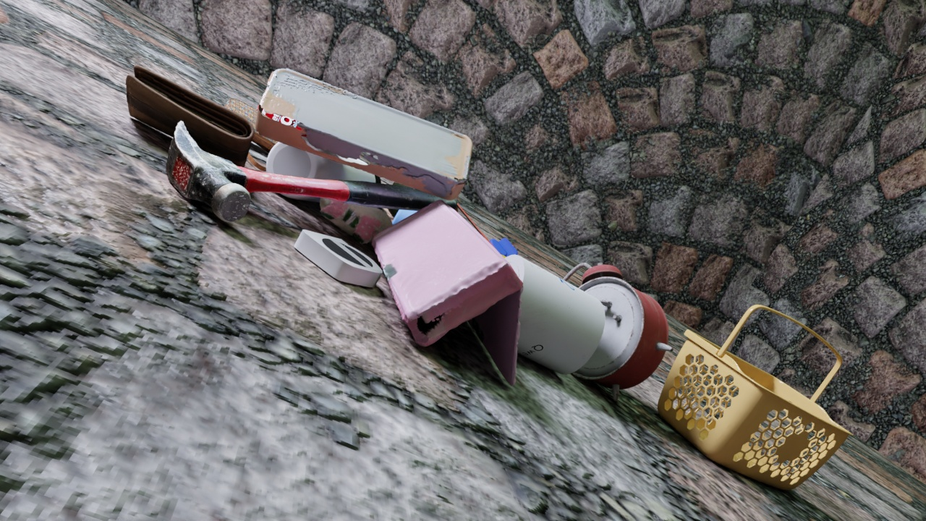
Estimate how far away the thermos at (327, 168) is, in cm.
82.2
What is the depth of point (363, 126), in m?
0.653
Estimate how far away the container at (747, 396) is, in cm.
72.7
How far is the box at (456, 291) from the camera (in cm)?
59.4
